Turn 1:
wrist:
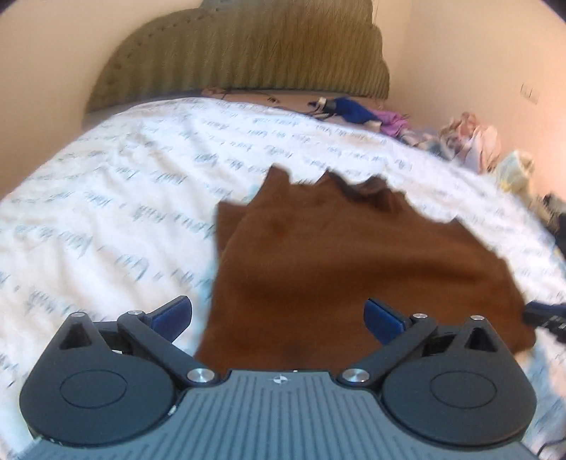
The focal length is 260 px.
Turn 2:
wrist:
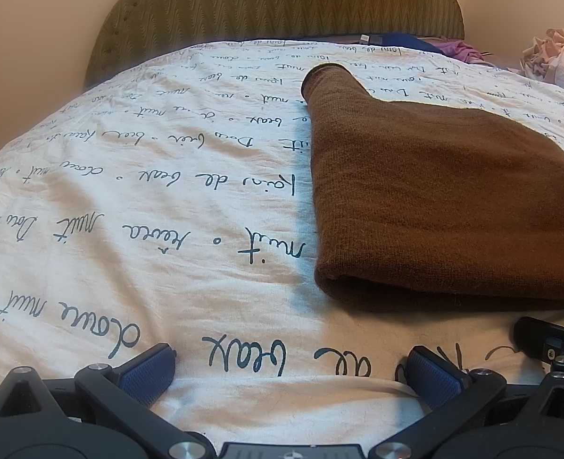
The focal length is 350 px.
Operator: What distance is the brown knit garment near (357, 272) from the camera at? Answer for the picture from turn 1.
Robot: 24.8 centimeters
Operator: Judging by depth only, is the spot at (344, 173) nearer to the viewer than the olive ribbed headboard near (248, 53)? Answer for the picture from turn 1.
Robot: yes
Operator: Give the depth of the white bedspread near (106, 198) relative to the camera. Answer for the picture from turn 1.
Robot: 23.5 centimeters
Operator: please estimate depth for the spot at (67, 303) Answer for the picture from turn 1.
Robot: 14.3 centimeters
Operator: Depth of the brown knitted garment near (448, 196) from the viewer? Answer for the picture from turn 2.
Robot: 18.2 centimeters
